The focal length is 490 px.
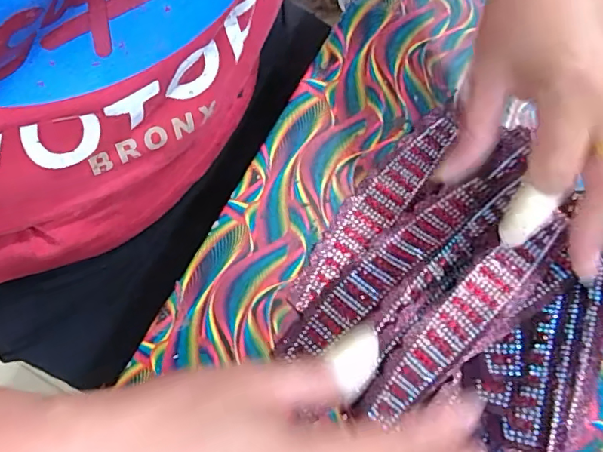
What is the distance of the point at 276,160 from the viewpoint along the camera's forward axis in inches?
12.40

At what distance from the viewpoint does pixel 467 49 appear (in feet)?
1.146

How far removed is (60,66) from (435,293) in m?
0.222

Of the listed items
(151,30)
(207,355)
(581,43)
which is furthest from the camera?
(207,355)

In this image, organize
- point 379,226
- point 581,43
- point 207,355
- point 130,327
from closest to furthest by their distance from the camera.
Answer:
1. point 581,43
2. point 207,355
3. point 379,226
4. point 130,327

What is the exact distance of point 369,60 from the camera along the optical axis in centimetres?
34.3

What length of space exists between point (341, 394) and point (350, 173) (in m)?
0.155

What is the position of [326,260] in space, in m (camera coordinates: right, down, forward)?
(0.013, 0.021, 0.303)

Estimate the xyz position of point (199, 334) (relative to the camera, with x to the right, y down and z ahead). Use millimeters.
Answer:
(-60, 63, 282)

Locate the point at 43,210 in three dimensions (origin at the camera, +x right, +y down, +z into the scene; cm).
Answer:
(-15.2, -0.9, 27.1)

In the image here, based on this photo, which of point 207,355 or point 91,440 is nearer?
point 91,440

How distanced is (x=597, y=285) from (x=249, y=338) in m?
0.187

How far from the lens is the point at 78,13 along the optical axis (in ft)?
0.617

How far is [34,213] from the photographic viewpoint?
270 mm

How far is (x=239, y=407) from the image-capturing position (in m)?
0.174

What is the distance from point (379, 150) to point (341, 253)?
74mm

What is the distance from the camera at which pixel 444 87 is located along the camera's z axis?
1.134ft

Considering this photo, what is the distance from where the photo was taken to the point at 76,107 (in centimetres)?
20.6

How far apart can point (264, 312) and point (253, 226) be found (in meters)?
0.053

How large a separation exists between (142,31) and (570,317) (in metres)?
0.260

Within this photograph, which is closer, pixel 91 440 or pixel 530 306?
pixel 91 440

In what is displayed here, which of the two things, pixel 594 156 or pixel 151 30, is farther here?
pixel 594 156

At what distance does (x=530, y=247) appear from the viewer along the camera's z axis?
298mm
